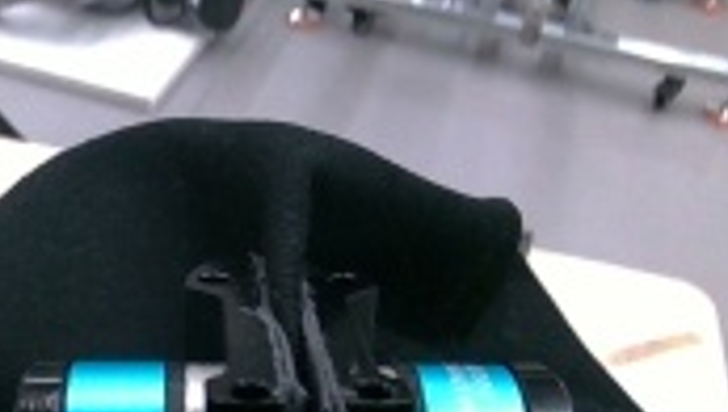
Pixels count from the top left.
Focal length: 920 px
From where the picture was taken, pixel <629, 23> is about 2.41 m away.
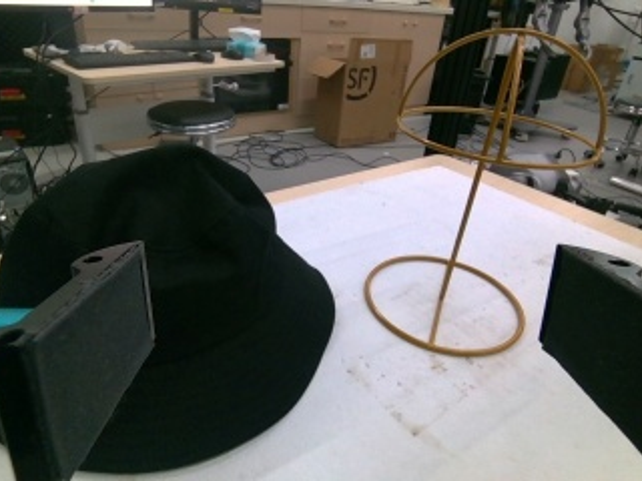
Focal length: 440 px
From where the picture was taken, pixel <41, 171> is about 2.09 m away.
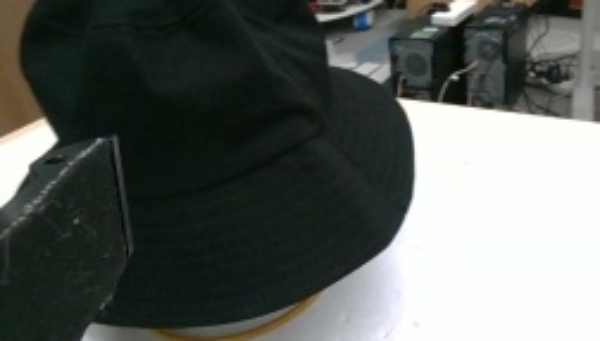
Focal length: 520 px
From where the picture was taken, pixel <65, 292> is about 0.08 m away.
